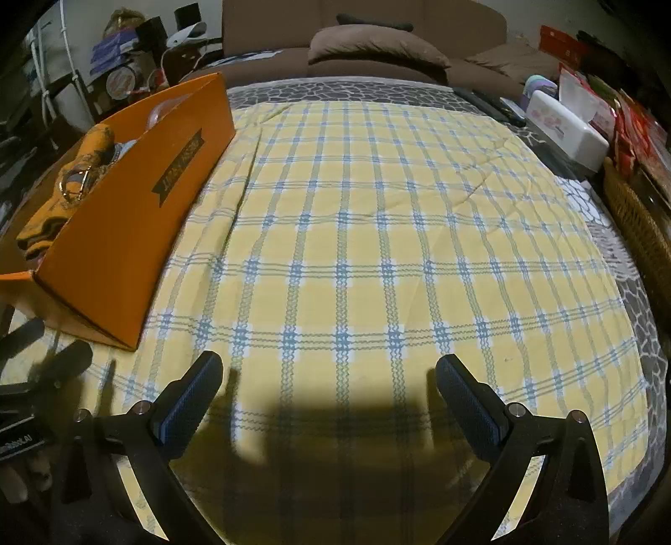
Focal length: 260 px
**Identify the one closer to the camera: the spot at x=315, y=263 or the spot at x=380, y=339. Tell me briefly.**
The spot at x=380, y=339 is the nearer one.

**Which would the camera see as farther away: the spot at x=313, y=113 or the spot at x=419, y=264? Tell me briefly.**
The spot at x=313, y=113, I'd say.

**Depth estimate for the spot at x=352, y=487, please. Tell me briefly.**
Its depth is about 0.093 m.

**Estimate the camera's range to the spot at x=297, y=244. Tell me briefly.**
Somewhere near 0.177 m.

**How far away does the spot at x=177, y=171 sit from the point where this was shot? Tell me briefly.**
About 0.169 m from the camera.

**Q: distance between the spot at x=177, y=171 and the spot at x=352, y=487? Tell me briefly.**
It's about 0.241 m.

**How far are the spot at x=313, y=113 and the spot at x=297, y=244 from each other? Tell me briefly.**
0.249 m

